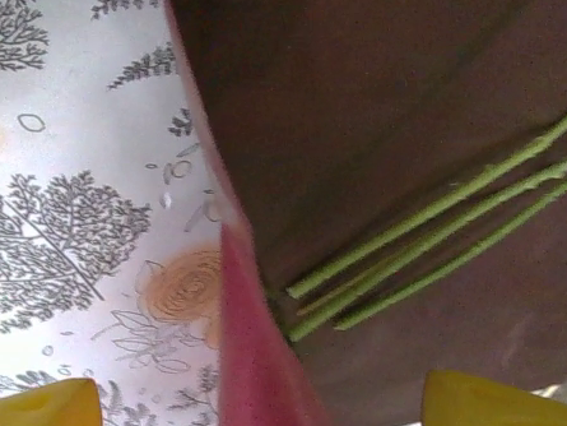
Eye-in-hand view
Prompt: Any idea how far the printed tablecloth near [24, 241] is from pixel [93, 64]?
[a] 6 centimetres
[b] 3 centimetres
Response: a

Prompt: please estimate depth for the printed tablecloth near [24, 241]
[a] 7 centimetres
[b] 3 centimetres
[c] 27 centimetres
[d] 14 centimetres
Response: d

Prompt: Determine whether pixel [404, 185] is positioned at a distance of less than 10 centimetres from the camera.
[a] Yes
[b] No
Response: b

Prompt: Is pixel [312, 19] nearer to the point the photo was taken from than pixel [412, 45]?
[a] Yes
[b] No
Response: a

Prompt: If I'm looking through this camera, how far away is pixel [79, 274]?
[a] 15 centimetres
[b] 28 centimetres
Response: a

